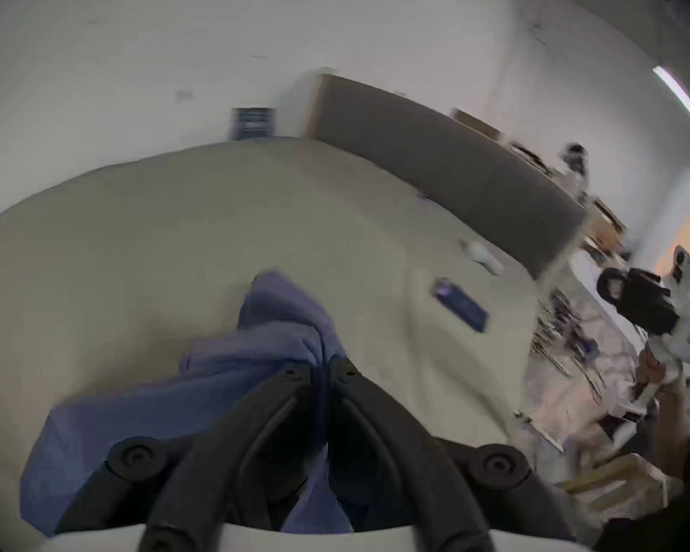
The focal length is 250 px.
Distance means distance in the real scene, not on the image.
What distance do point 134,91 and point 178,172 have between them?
1.098 ft

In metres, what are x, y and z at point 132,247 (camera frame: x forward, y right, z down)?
(0.339, -0.377, -0.044)

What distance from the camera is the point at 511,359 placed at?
0.460m

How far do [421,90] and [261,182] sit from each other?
1.794 meters

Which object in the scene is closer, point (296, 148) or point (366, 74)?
point (296, 148)

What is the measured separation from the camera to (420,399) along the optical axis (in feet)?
1.128

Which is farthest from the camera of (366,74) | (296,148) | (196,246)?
(366,74)

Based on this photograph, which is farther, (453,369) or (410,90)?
(410,90)

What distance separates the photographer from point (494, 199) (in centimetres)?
67.4

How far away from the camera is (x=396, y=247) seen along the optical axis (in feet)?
1.904

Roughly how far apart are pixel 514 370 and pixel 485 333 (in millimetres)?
110

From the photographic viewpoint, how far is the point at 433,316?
472 mm

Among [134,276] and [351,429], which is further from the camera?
[134,276]

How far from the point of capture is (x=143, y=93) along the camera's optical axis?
44.6 centimetres

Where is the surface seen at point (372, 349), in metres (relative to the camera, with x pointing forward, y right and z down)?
(0.379, 0.044, 0.113)

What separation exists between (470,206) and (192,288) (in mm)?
789

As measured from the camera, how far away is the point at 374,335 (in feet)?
1.303

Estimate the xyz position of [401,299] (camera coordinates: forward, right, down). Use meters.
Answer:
(0.471, 0.108, 0.046)

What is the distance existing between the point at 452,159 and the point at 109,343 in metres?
0.937

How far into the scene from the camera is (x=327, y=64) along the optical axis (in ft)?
2.957

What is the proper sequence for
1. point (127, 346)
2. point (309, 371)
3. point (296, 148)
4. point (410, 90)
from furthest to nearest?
1. point (410, 90)
2. point (296, 148)
3. point (127, 346)
4. point (309, 371)

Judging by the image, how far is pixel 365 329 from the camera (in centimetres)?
39.9

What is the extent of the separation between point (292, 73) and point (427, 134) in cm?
63.4
